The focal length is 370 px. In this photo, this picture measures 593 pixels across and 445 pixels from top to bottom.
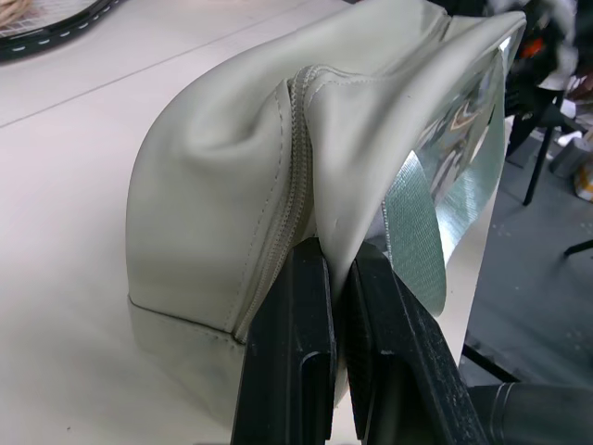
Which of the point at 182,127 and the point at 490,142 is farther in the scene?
the point at 490,142

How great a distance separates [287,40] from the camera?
0.138m

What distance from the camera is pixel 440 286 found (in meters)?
0.141

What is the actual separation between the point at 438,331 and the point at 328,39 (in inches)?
4.98

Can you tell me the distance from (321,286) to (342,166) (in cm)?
3.2

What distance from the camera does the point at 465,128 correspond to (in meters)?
0.188

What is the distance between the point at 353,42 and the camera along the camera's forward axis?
0.153m

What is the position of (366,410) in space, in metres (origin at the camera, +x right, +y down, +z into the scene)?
(0.013, 0.034, 0.066)

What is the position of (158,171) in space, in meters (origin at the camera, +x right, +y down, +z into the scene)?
(-0.042, -0.016, 0.113)

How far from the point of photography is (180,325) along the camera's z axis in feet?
0.403

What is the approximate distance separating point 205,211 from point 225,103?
35mm

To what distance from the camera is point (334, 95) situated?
9.8 cm

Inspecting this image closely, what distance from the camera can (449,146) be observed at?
0.181 meters

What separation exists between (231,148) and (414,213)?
5.7 cm

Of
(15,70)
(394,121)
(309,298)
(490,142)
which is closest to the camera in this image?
(309,298)

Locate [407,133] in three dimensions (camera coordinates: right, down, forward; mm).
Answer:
(29, -23, 94)

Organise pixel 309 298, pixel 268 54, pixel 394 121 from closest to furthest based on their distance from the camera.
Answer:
1. pixel 309 298
2. pixel 394 121
3. pixel 268 54

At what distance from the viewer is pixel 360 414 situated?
0.069 meters

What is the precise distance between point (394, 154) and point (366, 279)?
0.036 meters

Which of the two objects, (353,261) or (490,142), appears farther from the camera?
(490,142)

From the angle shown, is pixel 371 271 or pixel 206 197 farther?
pixel 206 197

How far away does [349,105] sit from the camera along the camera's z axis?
0.321ft

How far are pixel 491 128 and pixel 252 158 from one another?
0.179 m
